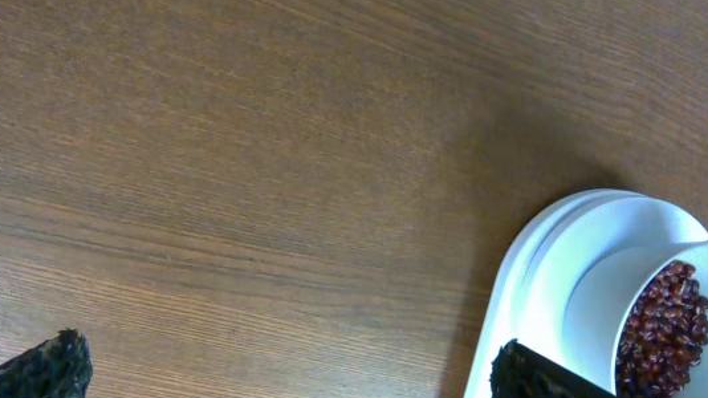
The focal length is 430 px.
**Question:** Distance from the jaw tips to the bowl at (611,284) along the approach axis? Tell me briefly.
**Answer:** About 4.6 inches, forward only.

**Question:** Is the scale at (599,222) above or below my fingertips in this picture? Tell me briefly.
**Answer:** The scale at (599,222) appears above the fingertips in the picture.

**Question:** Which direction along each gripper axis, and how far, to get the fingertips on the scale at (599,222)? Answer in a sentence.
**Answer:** It's 7.0 inches to the right, 1.8 inches down and 6.1 inches forward.

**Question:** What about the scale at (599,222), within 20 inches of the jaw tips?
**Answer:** Yes.

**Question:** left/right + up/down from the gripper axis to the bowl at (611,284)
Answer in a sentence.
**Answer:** In the gripper frame, pointing the fingers straight at the bowl at (611,284) calls for a shift of 6.6 inches to the right and 2.5 inches down.

